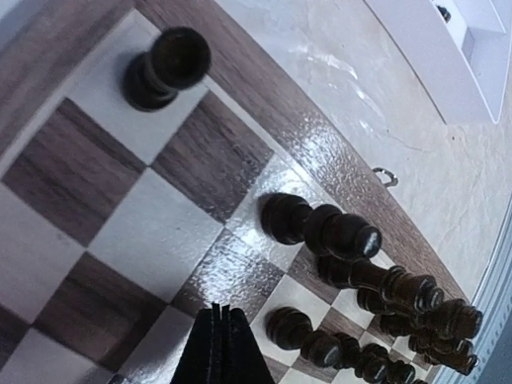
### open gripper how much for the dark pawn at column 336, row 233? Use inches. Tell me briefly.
Probably around 0.5 inches.

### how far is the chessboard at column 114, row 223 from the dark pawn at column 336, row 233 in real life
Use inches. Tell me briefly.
Looks like 2.4 inches.

